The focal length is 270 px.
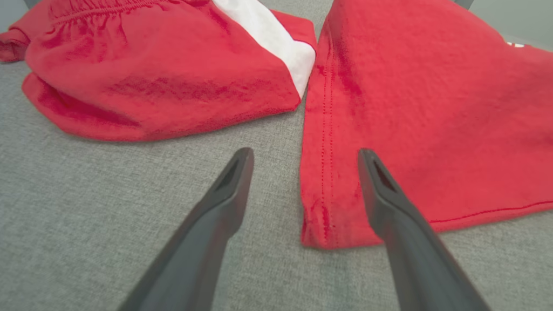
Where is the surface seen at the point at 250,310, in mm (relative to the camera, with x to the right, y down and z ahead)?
(-11, 65, 114)

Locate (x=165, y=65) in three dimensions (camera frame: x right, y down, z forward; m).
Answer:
(-0.059, -0.049, 0.143)

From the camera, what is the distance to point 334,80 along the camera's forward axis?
0.181 metres

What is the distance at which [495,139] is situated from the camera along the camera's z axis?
15.4cm

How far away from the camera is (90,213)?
133 mm

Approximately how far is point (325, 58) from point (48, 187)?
7.27 inches

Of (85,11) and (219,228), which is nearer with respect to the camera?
(219,228)

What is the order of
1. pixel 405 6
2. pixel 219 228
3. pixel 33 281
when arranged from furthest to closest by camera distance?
pixel 405 6 → pixel 33 281 → pixel 219 228

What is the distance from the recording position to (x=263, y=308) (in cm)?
11.4

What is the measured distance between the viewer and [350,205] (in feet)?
0.438

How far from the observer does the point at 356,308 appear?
0.114 m

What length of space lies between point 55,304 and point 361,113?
0.579 feet

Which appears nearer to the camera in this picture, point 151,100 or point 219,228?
point 219,228

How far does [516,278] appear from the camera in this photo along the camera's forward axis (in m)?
0.120

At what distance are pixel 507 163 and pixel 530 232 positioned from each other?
1.65 inches

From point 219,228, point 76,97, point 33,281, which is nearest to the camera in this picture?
point 219,228

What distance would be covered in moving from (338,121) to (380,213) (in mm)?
92

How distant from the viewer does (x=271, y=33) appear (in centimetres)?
17.1

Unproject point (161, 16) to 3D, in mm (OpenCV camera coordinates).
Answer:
(-71, -85, 160)

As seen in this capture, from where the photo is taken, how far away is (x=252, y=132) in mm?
163

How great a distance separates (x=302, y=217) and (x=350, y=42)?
13.0cm

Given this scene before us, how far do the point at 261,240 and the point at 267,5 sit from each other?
25.5 cm

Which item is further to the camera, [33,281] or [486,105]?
[486,105]
